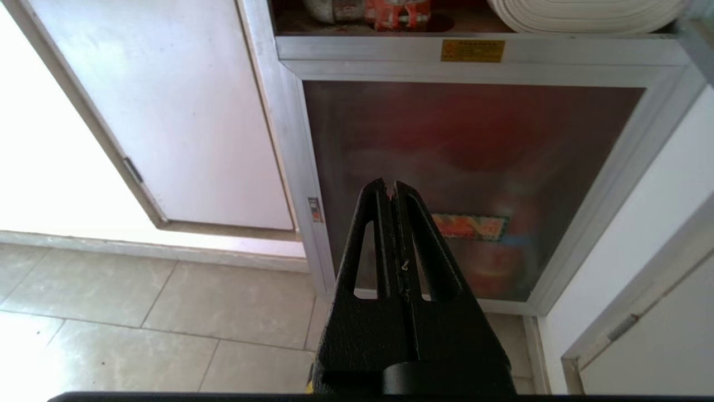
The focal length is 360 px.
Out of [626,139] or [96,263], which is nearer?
[626,139]

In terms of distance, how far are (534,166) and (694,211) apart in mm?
240

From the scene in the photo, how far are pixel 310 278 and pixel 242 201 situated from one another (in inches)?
15.15

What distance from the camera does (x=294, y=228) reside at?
4.152 feet

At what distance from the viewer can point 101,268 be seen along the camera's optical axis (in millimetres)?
1423

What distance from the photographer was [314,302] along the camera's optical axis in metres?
1.282

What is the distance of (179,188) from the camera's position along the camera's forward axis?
1197mm

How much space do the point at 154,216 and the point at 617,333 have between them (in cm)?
139.8

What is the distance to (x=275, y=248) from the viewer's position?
1314 millimetres

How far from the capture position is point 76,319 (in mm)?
1280

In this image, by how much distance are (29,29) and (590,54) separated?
3.839 ft

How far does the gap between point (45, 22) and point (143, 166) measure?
0.436 metres

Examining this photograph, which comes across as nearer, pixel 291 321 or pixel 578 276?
pixel 578 276

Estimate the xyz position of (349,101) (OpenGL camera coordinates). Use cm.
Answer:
(-1.5, 17.3, -63.4)

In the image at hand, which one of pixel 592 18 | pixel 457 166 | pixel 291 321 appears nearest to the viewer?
pixel 592 18

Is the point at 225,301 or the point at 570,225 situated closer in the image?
the point at 570,225

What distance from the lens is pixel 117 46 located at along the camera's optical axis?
853 mm

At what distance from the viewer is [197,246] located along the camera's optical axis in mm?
1373

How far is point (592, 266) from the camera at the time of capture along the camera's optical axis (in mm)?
797

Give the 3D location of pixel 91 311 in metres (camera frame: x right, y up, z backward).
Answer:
(-0.965, -0.404, -1.298)

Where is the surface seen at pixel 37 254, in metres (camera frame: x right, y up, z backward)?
(-1.326, -0.227, -1.487)

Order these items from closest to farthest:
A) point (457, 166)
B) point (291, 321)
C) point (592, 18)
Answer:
point (592, 18), point (457, 166), point (291, 321)

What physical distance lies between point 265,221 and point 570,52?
101.0 centimetres
